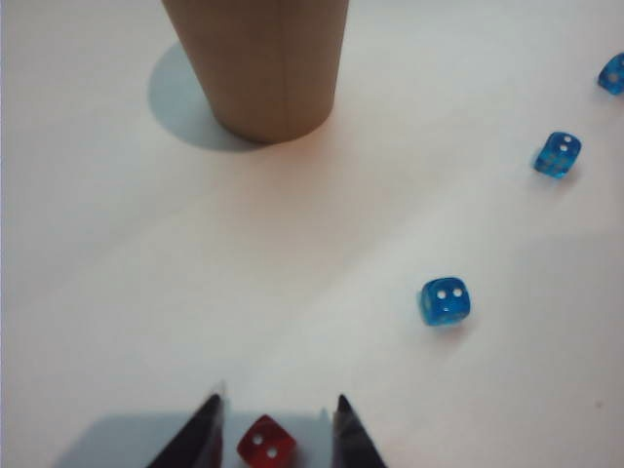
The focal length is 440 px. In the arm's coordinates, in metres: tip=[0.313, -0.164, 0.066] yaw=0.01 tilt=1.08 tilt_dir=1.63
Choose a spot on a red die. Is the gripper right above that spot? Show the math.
Red die: pixel (268, 448)
Spot straight below the gripper: (291, 430)
Gap right in the image ≈ -0.006 m
Gap up in the image ≈ -0.004 m
Image right, in the arm's axes = (cos(yaw), sin(yaw)) = (cos(0.01), sin(0.01)) = (1.000, 0.010)
Image up, in the arm's axes = (-sin(yaw), cos(yaw)) = (-0.010, 1.000)
Move = gap right * image right + gap up * image up = -0.006 * (1.000, 0.010) + (-0.004) * (-0.010, 1.000) = (-0.006, -0.004) m
New position = tip + move = (0.313, -0.164) + (-0.006, -0.004) = (0.307, -0.168) m
Distance to move = sqrt((-0.006)^2 + (-0.004)^2) = 0.007 m
Lined up (within 0.02 m)? 0.007 < 0.02, so yes
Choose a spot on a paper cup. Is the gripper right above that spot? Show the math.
Paper cup: pixel (261, 60)
Spot straight below the gripper: (291, 430)
Gap right in the image ≈ -0.009 m
Gap up in the image ≈ 0.097 m
Image right, in the arm's axes = (cos(yaw), sin(yaw)) = (cos(0.01), sin(0.01)) = (1.000, 0.010)
Image up, in the arm's axes = (-sin(yaw), cos(yaw)) = (-0.010, 1.000)
Move = gap right * image right + gap up * image up = -0.009 * (1.000, 0.010) + 0.097 * (-0.010, 1.000) = (-0.010, 0.097) m
New position = tip + move = (0.313, -0.164) + (-0.010, 0.097) = (0.303, -0.067) m
Distance to move = sqrt((-0.010)^2 + 0.097^2) = 0.098 m
Lined up (within 0.02 m)? 0.098 >= 0.02, so no
